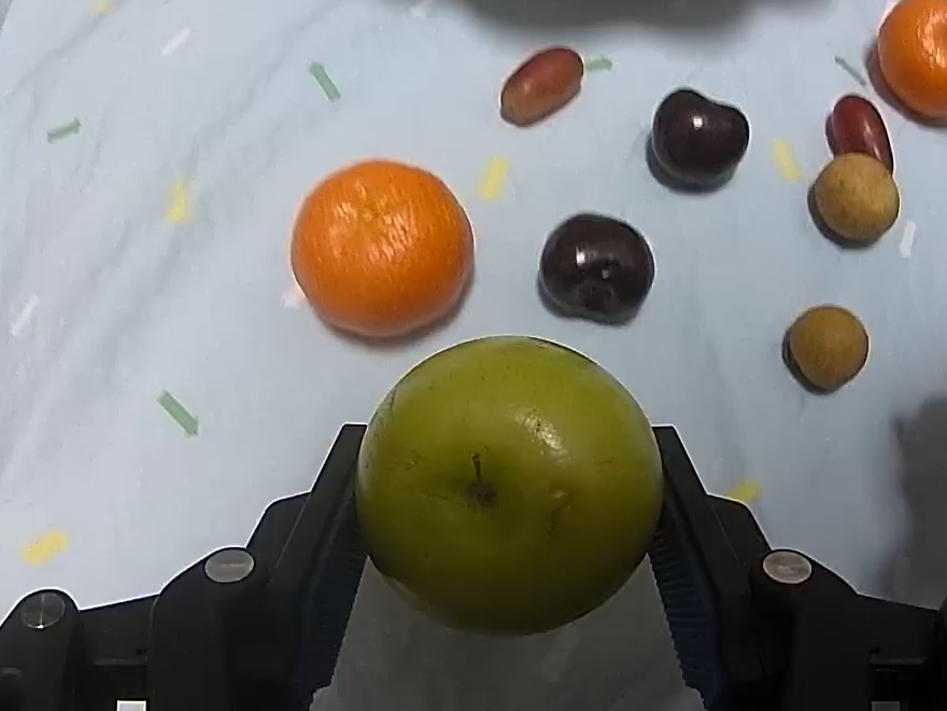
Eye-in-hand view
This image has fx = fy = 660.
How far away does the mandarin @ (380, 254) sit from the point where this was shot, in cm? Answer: 15.4 cm.
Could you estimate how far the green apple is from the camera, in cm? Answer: 8.6 cm.
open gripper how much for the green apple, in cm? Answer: 4.5 cm.
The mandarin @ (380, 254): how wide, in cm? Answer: 4.5 cm.
